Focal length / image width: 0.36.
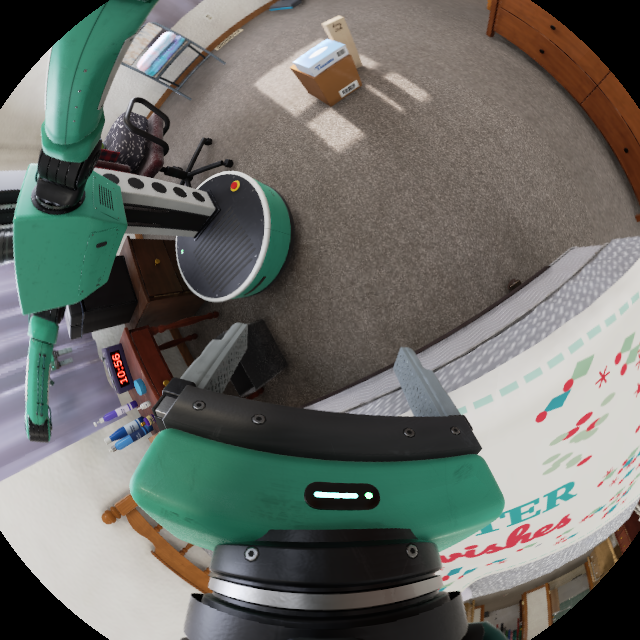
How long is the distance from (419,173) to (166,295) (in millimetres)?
1271

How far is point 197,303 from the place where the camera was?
4.081 ft

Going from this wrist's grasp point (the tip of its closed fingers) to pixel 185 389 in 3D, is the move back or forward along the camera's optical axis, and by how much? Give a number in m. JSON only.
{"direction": "back", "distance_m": 0.094}

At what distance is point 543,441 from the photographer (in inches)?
9.05

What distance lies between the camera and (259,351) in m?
1.018

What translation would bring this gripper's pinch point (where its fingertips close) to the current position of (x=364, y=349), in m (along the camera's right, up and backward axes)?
(0.194, -0.110, -0.840)

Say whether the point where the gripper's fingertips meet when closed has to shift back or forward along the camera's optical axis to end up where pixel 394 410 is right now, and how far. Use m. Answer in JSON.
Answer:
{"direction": "forward", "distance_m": 0.294}

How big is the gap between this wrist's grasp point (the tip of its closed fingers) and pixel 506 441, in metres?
0.373

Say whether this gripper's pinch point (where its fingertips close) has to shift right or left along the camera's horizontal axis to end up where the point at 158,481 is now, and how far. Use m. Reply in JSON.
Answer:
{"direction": "left", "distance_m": 0.042}

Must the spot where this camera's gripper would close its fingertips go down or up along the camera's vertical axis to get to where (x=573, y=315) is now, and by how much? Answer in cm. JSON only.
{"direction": "up", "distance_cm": 2.9}

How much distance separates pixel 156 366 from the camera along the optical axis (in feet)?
2.509

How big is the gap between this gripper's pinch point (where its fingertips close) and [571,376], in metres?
0.398

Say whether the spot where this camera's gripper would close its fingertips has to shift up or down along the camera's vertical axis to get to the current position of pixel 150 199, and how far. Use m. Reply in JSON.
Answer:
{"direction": "up", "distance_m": 0.406}

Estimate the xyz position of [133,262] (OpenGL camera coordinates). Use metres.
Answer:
(-0.897, 0.277, -0.832)

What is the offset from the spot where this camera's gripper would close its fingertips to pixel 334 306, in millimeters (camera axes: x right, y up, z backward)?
(61, 80, -850)

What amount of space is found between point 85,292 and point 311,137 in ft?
3.686

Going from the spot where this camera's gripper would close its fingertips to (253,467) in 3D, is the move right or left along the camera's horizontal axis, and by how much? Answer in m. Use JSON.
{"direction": "left", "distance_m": 0.020}

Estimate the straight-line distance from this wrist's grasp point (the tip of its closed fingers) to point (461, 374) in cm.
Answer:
38.7

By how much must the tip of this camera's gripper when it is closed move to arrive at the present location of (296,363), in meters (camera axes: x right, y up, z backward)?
(-0.121, -0.198, -0.978)

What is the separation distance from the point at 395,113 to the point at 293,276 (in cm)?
94.5
